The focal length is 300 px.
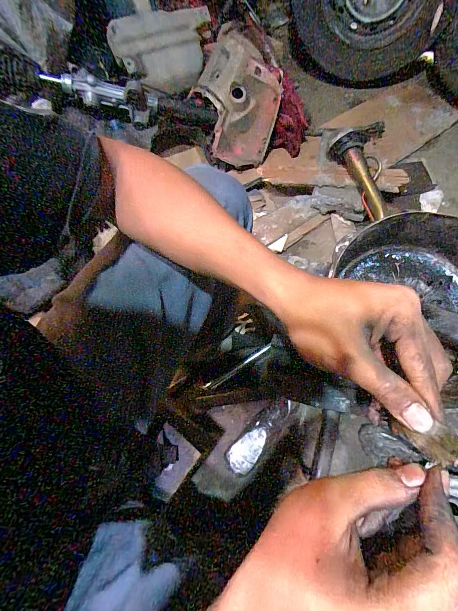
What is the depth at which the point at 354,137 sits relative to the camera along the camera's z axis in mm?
693

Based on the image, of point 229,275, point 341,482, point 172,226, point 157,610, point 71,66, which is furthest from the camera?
point 71,66

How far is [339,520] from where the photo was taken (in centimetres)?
16.8

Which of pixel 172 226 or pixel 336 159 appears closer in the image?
pixel 172 226

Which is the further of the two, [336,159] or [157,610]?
[336,159]

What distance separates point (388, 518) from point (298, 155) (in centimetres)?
93.7

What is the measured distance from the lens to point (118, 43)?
0.726m

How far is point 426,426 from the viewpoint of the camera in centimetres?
16.4

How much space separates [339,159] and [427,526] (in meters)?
0.823

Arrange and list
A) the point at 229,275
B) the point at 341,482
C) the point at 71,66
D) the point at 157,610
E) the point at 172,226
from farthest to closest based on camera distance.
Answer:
the point at 71,66
the point at 157,610
the point at 172,226
the point at 229,275
the point at 341,482

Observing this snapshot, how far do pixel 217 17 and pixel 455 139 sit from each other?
0.845 m

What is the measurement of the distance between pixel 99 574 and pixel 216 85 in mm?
973

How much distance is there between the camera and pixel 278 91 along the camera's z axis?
751 millimetres

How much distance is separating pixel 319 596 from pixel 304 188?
80.9 cm

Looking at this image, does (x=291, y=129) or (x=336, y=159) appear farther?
(x=291, y=129)

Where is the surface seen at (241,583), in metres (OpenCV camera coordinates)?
(0.012, 0.167, 0.198)

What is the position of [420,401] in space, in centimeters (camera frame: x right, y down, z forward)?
(11.7, 5.6, 16.9)

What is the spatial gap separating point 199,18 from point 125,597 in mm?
1121

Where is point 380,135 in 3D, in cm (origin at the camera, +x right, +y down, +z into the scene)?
(49.3, -55.0, 84.0)

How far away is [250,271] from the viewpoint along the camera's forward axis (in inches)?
9.17

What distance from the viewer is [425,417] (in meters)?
0.165

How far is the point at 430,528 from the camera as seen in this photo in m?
0.144

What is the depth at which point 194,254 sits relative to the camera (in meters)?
0.270
